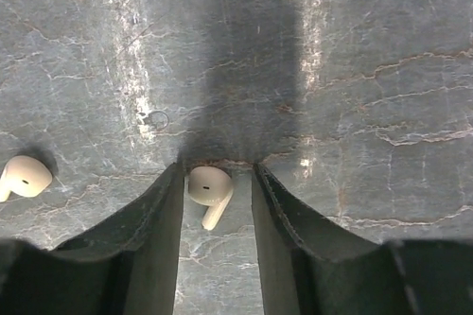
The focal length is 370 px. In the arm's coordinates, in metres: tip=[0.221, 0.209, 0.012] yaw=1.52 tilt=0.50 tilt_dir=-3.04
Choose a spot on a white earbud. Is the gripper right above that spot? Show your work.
White earbud: pixel (210, 183)
Spot straight below the gripper: (218, 170)
Gap right in the picture: about -0.004 m
Gap up in the picture: about -0.005 m
Picture right, in the arm's axes = (cos(yaw), sin(yaw)) = (cos(1.52), sin(1.52)) = (0.051, 0.999)
Picture up, in the arm's axes = (-sin(yaw), cos(yaw)) = (-0.999, 0.051)
Move = gap right * picture right + gap up * picture up = -0.004 * (0.051, 0.999) + (-0.005) * (-0.999, 0.051) = (0.005, -0.004) m
Target = tip + move = (0.221, 0.209) + (0.005, -0.004) = (0.226, 0.205) m
Distance to move = sqrt(0.005^2 + (-0.004)^2) = 0.006 m
Lined up (within 0.02 m)? 0.006 < 0.02, so yes
